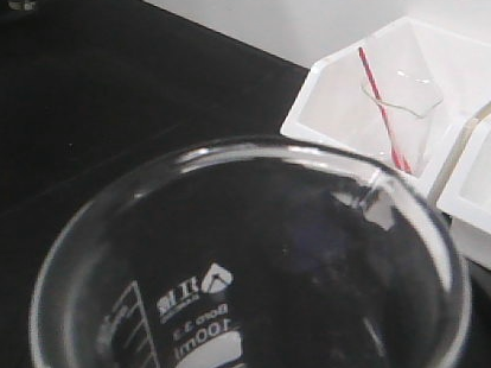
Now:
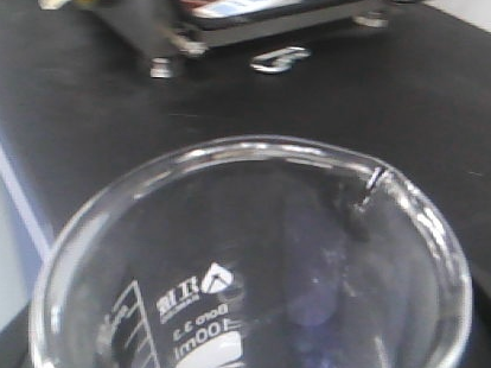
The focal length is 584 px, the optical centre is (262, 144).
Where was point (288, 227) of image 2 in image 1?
moved
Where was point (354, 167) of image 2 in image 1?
moved
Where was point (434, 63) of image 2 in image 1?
[78, 40]
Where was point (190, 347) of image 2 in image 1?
moved
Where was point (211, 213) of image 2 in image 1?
moved
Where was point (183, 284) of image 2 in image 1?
moved
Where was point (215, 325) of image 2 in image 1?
moved
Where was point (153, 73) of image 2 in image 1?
out of view
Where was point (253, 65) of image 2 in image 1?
out of view
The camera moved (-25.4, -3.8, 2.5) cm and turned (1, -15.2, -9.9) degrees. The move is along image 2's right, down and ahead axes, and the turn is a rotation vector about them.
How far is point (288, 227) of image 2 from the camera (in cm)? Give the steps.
Match in image 1: it moved, so can't triangulate
Depth by eye ≈ 11.1 cm
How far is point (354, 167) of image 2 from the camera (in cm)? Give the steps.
Match in image 1: it moved, so can't triangulate
Depth by eye ≈ 11.3 cm
